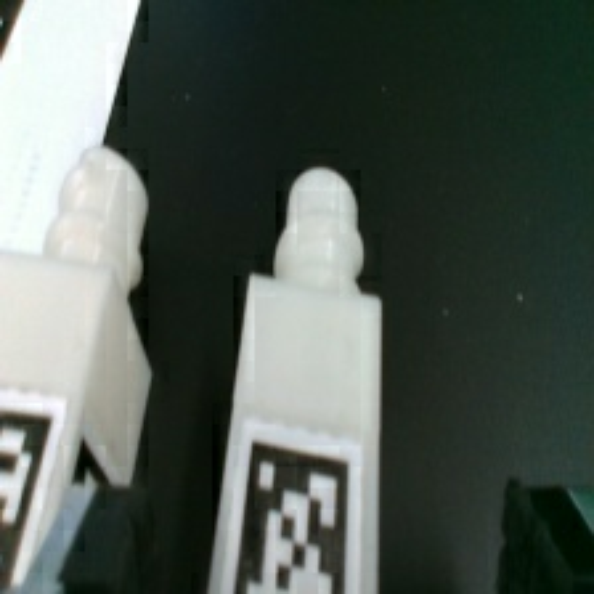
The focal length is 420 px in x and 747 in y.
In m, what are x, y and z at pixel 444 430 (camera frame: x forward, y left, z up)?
(0.117, -0.040, -0.022)

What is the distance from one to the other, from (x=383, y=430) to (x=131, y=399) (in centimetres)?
6.8

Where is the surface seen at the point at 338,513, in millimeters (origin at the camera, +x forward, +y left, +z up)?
(79, -7, -24)

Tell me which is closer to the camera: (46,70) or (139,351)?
(139,351)

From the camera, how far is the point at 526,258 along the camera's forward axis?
0.442ft

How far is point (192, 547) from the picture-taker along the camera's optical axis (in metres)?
0.106

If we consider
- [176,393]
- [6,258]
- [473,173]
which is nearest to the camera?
[6,258]

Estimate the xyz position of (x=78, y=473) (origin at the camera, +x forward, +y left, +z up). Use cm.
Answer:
(9.1, 4.8, -2.2)

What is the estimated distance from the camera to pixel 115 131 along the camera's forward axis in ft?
0.499

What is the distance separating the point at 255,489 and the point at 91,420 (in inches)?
1.53

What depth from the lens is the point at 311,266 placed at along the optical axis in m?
0.105

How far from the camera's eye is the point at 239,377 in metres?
0.089

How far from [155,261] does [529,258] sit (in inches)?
4.71

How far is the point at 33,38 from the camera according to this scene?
16.8 cm

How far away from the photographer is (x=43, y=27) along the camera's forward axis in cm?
17.0

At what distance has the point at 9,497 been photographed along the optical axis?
0.081 metres

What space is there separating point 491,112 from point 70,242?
0.464 ft

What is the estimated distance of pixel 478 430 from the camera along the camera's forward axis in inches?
4.59

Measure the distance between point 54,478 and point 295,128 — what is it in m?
0.100

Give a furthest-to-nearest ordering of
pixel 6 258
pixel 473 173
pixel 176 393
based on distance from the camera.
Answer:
pixel 473 173 → pixel 176 393 → pixel 6 258

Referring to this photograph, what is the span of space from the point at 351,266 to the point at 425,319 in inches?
1.27

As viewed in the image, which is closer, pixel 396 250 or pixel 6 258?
pixel 6 258

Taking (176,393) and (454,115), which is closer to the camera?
(176,393)
